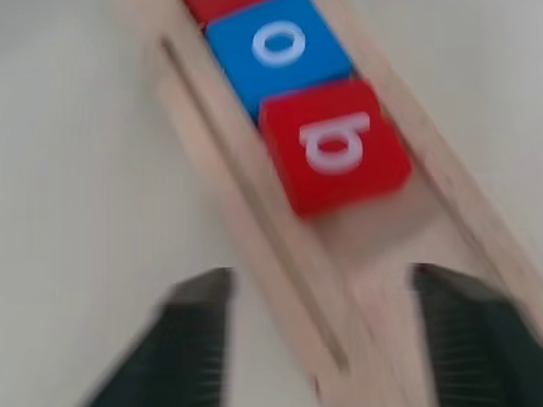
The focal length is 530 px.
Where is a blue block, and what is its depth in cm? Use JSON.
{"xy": [276, 46], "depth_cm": 14.5}
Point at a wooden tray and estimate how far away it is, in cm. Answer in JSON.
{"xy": [333, 274], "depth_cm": 12.9}
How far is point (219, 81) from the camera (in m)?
0.148
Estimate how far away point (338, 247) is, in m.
0.135
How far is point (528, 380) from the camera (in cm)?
6.5
